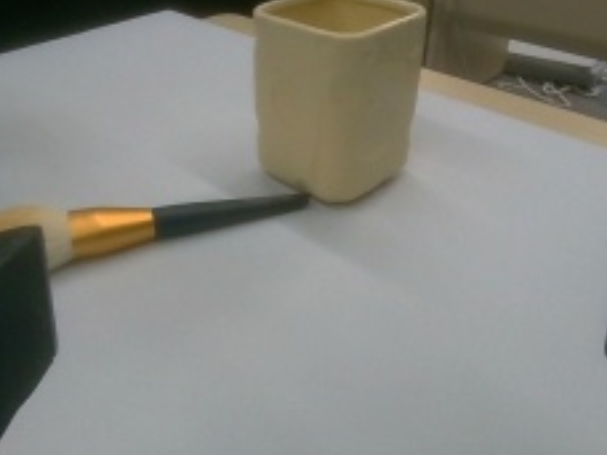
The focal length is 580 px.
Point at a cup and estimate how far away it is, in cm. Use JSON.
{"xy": [366, 81], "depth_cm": 31.5}
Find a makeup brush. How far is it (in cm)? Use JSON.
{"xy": [91, 232], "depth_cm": 31.1}
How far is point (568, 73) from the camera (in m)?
2.184
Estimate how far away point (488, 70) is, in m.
2.156
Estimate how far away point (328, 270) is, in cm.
31.3
